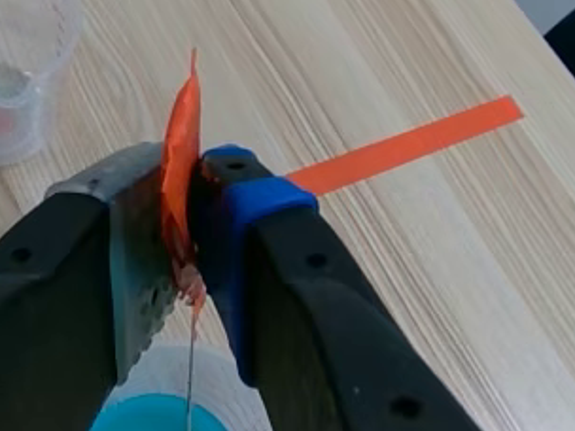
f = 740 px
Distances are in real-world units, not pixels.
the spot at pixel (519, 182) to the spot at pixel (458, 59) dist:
100 mm.
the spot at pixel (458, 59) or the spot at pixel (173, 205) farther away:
The spot at pixel (458, 59).
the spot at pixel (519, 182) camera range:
491 mm.
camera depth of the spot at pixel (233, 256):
103 mm.
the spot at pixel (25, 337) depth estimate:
81 mm.
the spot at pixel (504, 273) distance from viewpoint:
458 mm.
